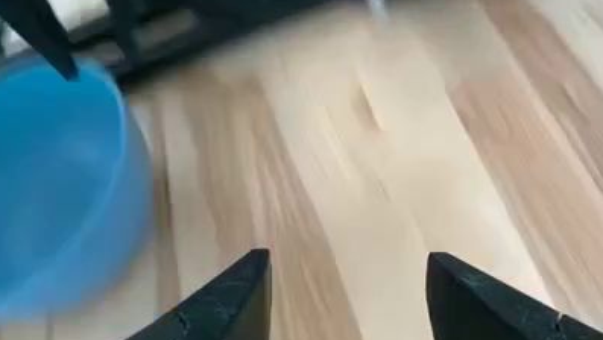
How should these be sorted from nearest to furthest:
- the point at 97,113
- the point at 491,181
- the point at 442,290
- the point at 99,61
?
the point at 442,290 → the point at 491,181 → the point at 97,113 → the point at 99,61

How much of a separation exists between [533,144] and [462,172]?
0.130ft

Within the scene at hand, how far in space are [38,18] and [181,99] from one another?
17.1cm

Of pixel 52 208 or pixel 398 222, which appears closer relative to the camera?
pixel 398 222

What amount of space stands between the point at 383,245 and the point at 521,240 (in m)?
0.067

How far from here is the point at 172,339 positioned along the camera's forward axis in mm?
66

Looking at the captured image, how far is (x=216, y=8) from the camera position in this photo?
13.31 inches

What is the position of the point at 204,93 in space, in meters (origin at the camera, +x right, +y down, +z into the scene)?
(-0.069, -0.054, 0.353)

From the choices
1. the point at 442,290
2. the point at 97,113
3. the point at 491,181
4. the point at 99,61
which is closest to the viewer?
the point at 442,290

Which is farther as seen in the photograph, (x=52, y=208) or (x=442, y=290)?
(x=52, y=208)

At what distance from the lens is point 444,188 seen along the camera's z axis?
0.262 meters

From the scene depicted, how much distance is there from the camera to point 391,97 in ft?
0.992

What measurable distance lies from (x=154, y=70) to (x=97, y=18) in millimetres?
63

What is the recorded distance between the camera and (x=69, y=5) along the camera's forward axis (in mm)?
408

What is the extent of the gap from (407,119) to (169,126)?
16.5 cm

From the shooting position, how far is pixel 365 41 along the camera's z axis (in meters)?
0.330

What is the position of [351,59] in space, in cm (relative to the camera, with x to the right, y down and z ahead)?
(3.3, -7.2, 32.7)

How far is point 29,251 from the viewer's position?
1.035ft

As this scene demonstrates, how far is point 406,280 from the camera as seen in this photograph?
0.244 m

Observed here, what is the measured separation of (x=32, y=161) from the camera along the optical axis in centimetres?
33.2

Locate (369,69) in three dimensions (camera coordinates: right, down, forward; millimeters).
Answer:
(44, -65, 319)

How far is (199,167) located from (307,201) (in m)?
0.081

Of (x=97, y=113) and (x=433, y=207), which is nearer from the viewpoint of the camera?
(x=433, y=207)
